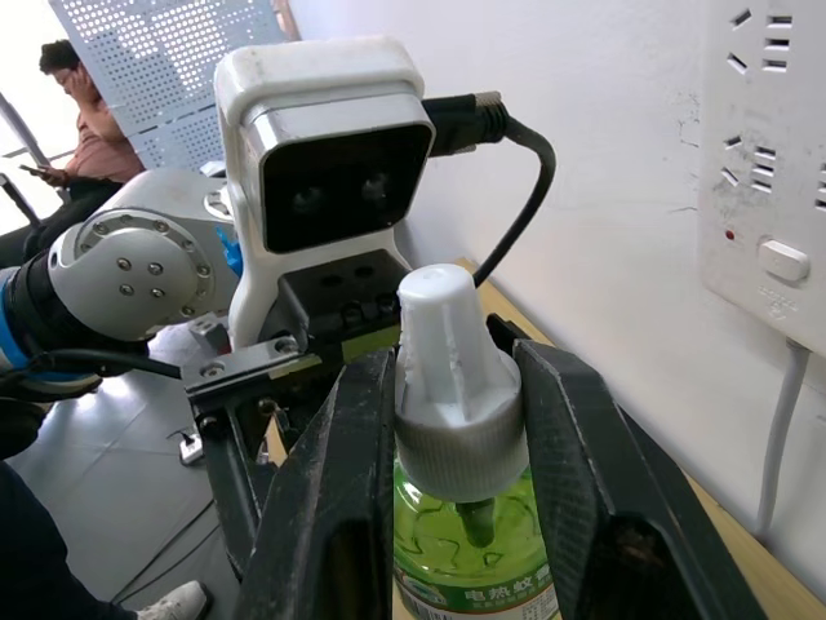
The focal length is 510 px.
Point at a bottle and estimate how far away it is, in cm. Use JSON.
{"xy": [488, 565], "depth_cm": 11.4}
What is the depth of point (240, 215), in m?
0.14
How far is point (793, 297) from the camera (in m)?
0.21
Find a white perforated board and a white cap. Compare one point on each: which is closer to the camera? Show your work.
White perforated board: pixel (764, 96), depth ≈ 18.9 cm
White cap: pixel (460, 425), depth ≈ 8.6 cm
Depths: 8.6 < 18.9
Closer: white cap
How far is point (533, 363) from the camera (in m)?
0.09
